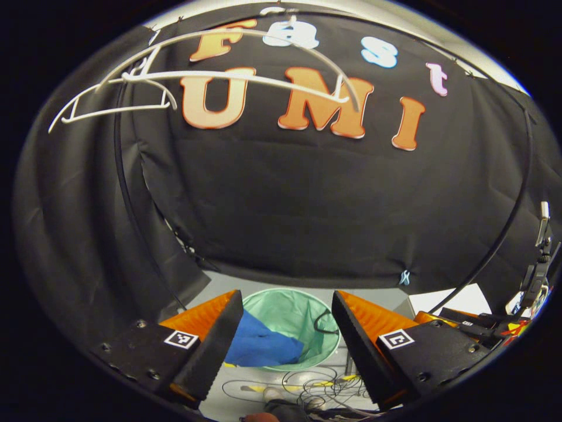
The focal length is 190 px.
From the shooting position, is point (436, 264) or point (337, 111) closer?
point (337, 111)

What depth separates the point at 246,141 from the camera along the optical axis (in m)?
0.725

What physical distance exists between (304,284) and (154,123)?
1.386 m

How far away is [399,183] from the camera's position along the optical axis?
71.5 cm

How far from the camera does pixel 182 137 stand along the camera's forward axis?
2.321ft

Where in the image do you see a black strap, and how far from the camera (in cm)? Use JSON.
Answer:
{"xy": [325, 322], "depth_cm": 54.5}

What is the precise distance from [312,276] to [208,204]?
2.784ft

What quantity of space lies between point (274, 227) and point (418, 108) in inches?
37.77

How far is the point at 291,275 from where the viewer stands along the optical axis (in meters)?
1.211

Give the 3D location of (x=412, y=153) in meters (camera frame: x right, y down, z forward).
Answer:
(0.563, -0.286, 0.625)

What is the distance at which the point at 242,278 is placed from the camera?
1.224 metres

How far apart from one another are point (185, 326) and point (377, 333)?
0.360 feet

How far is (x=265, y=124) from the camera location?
0.667m

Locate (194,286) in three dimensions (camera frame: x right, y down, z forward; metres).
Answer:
(-0.588, 0.567, 1.063)

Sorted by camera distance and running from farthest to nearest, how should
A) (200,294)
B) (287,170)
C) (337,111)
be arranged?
(200,294)
(287,170)
(337,111)

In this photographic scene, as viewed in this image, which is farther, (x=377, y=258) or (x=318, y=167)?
(x=377, y=258)

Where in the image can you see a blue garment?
[260, 347]

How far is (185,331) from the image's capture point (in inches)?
2.89

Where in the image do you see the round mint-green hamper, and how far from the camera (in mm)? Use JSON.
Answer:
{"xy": [296, 310], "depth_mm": 678}

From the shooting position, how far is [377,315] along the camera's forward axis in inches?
3.67
